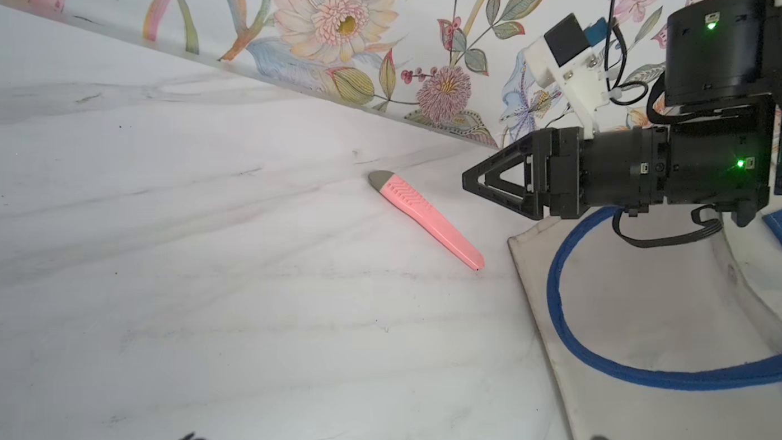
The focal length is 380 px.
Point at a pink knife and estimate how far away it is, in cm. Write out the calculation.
Pixel: (385, 179)
Edge pixels: (373, 171), (483, 263)
Apparent size = √((483 - 373)² + (263 - 171)²) = 143 px
Physical size ≈ 15.5 cm
Distance = focal length × physical size / apparent size = 380 × 15.5 / 143 = 41.2 cm
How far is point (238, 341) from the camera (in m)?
0.255
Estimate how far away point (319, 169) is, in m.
0.382
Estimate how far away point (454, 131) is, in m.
0.620
